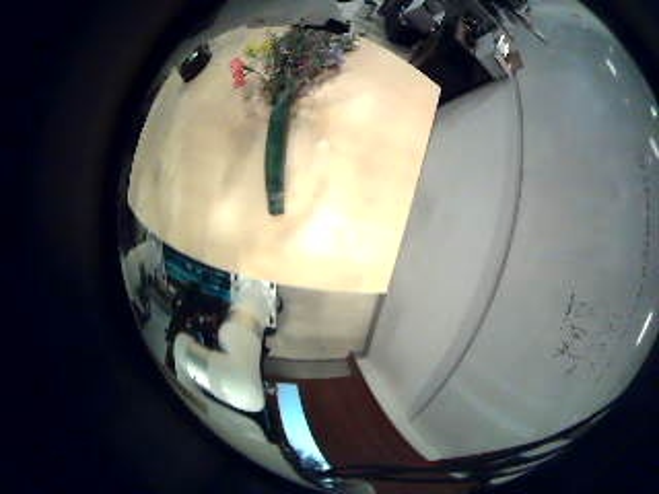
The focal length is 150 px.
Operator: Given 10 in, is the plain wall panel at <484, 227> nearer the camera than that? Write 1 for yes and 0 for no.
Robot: 0
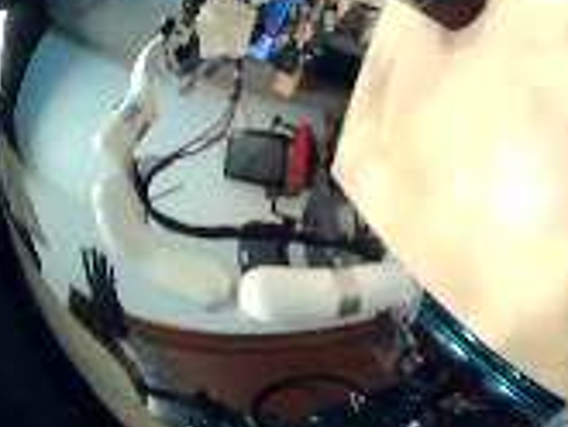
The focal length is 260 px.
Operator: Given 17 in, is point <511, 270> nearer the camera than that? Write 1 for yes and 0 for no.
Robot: 1
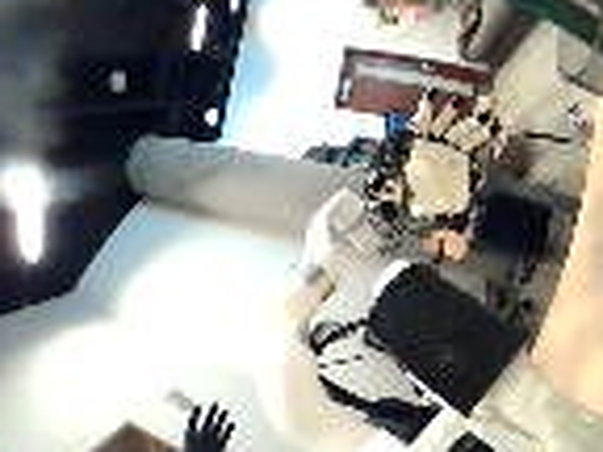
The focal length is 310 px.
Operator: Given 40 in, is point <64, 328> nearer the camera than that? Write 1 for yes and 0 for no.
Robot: 0
